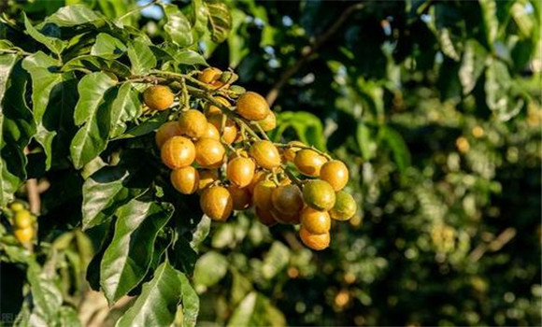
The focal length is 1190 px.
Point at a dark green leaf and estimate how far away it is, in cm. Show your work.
Position in the image: (132, 246)
Edges: (108, 300), (151, 199)
Size in pixels = sqrt((151 - 108)^2 + (300 - 199)^2) = 110 px
Actual size ≈ 6.6 cm
Depth = focal length * actual size / size in pixels = 1190 * 6.6 / 110 = 71.4 cm
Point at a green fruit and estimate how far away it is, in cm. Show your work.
Position in the image: (319, 194)
Edges: (305, 184), (334, 205)
Size in pixels = sqrt((334 - 305)^2 + (205 - 184)^2) = 36 px
Actual size ≈ 2.0 cm
Depth = focal length * actual size / size in pixels = 1190 * 2.0 / 36 = 66.1 cm
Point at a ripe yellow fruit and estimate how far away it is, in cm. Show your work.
Position in the image: (178, 152)
Edges: (162, 158), (194, 147)
Size in pixels = sqrt((194 - 162)^2 + (158 - 147)^2) = 34 px
Actual size ≈ 2.0 cm
Depth = focal length * actual size / size in pixels = 1190 * 2.0 / 34 = 70.0 cm
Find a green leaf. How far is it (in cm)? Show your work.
Position in the image: (50, 103)
Edges: (43, 52), (57, 157)
Size in pixels = sqrt((57 - 43)^2 + (157 - 52)^2) = 106 px
Actual size ≈ 6.5 cm
Depth = focal length * actual size / size in pixels = 1190 * 6.5 / 106 = 73.0 cm
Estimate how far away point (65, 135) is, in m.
0.743
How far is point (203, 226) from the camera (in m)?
0.788
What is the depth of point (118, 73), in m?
0.741
